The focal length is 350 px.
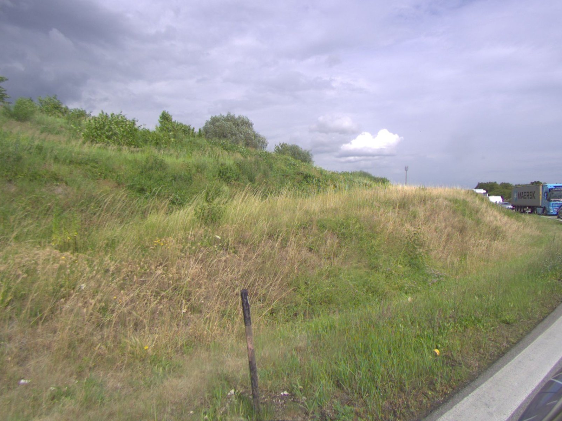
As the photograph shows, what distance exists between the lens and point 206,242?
21.1 feet

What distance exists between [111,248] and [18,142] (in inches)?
263

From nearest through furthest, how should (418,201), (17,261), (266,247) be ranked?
(17,261) < (266,247) < (418,201)

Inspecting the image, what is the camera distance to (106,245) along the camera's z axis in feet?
19.8

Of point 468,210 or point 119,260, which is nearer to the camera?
point 119,260

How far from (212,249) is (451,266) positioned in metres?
7.33

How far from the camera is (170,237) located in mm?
6224

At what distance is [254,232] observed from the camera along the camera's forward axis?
738 cm

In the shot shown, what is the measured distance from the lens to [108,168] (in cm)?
1197

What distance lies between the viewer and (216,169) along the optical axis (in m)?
16.0

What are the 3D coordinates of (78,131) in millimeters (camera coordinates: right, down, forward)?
(-9465, -3582, 16269)

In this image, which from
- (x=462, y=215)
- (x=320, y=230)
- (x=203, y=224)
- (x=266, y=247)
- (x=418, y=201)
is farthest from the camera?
(x=462, y=215)

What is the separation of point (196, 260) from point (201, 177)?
31.4 feet

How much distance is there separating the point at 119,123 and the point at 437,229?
50.4ft

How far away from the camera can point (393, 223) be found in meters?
11.5

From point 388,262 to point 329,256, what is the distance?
4.77 ft

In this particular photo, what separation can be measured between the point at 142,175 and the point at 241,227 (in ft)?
19.4

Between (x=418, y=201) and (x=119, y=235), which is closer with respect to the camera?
(x=119, y=235)

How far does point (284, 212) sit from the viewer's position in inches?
364

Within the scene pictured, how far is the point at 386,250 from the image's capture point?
376 inches

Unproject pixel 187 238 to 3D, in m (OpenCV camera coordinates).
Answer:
(-1.76, 0.50, 6.56)

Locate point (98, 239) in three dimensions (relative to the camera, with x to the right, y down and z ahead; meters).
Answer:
(-3.11, 0.48, 5.95)

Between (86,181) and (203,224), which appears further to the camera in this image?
(86,181)
